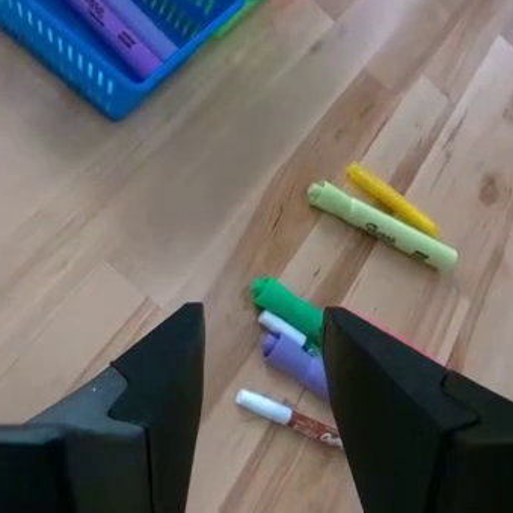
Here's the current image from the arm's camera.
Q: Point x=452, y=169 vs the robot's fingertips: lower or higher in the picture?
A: higher
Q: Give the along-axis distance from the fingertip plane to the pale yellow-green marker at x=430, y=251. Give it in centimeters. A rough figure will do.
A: 23 centimeters
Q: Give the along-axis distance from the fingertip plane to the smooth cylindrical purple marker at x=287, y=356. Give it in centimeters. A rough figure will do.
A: 15 centimeters
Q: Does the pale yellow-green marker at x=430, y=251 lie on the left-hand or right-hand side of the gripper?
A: right
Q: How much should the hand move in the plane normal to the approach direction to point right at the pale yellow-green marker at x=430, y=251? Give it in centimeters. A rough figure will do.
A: 13 centimeters to the right, then 7 centimeters down
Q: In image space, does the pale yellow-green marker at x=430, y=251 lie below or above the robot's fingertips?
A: above
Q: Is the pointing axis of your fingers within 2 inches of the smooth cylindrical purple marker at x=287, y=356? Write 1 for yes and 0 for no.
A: 0
